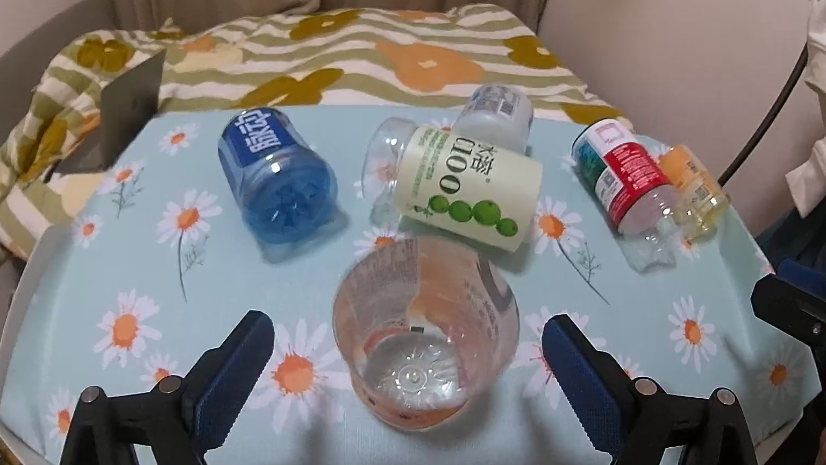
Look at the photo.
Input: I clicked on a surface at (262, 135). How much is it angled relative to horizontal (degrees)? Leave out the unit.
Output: 3
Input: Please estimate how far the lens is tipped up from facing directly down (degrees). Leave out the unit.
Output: 39
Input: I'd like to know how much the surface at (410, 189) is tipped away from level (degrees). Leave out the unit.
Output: 70
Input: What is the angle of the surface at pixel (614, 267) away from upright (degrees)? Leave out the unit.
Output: 90
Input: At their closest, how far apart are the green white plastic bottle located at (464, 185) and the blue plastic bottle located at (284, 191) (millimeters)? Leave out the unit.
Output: 17
